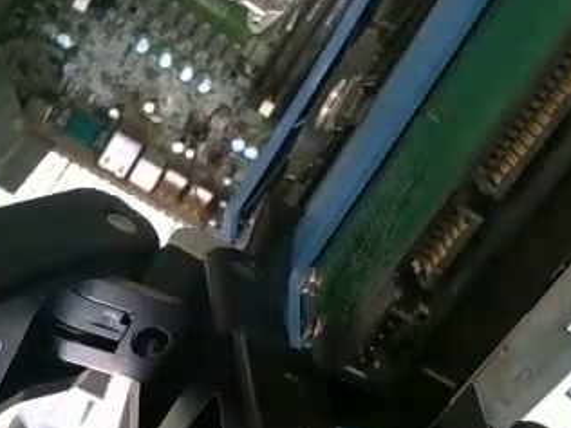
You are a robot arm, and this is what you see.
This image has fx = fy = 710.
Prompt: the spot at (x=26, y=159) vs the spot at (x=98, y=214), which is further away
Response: The spot at (x=26, y=159) is the more distant one.

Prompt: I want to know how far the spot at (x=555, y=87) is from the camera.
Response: About 93 millimeters from the camera.

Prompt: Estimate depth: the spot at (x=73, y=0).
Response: Depth: 412 millimeters.

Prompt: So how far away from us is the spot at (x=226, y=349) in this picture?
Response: Around 91 millimeters.

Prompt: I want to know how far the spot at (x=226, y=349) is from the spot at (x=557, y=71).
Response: Looks like 56 millimeters.

